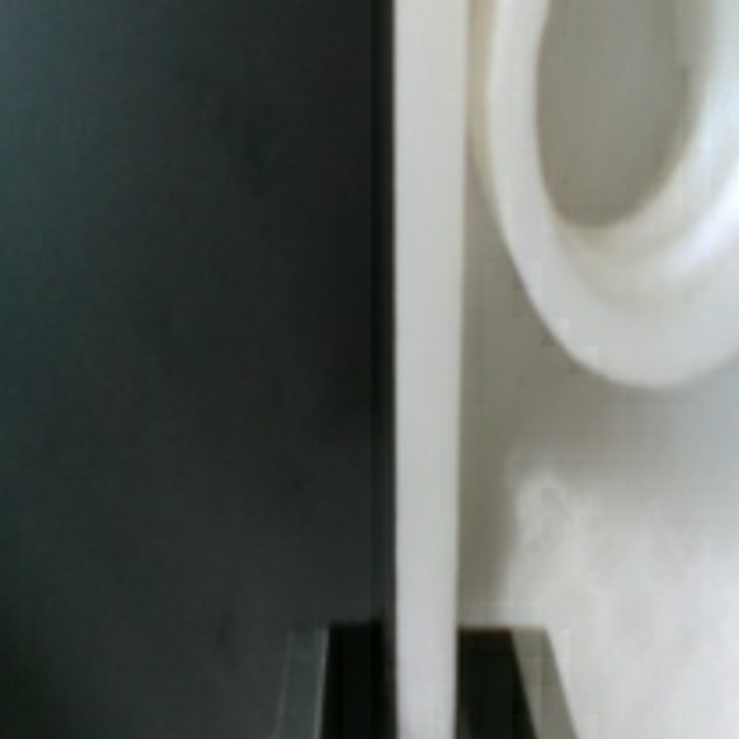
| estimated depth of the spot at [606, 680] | 8.5 cm |
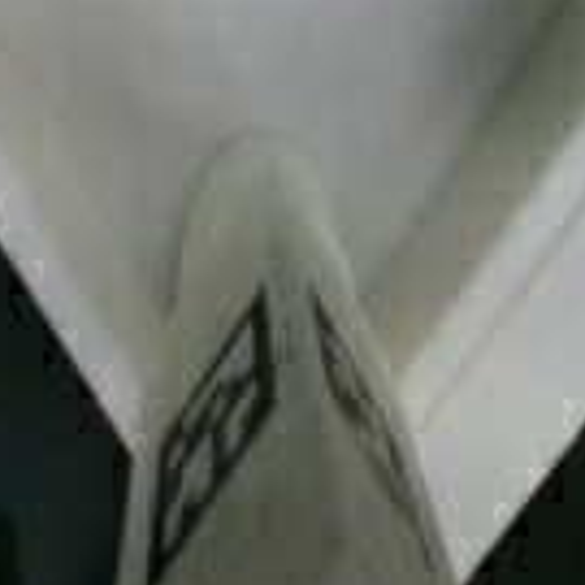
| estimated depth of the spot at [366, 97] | 14.4 cm |
